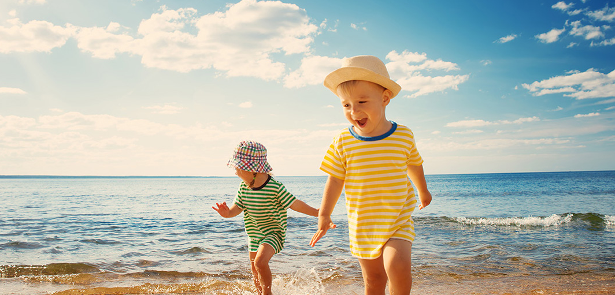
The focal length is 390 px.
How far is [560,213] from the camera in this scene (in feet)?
55.1

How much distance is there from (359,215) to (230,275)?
3.71 metres

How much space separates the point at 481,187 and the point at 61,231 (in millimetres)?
46991

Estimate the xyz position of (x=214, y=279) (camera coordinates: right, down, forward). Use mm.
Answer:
(-1312, 1850, 5376)

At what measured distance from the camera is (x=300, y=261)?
6.57m

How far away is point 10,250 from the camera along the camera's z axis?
23.6ft

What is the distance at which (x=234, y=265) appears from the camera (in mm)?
6279

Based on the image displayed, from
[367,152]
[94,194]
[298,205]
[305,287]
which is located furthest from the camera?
[94,194]

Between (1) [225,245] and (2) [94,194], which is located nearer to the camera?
(1) [225,245]

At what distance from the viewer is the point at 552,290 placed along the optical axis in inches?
184

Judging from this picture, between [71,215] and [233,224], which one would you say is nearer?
[233,224]

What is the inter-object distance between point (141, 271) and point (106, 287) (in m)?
1.00

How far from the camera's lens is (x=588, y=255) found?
6978 mm

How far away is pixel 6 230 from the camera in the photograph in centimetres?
975

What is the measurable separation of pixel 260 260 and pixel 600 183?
6157cm

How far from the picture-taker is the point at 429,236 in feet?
31.6

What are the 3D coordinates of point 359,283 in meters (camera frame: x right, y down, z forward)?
(0.68, 1.79, 5.11)

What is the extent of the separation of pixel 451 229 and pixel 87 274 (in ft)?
30.2

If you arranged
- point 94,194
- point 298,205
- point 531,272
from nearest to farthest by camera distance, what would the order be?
1. point 298,205
2. point 531,272
3. point 94,194

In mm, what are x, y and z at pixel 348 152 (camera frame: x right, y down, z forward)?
(270, 33, 2605)

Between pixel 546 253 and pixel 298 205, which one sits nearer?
pixel 298 205

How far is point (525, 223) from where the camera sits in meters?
13.0

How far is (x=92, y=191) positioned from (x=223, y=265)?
47111mm
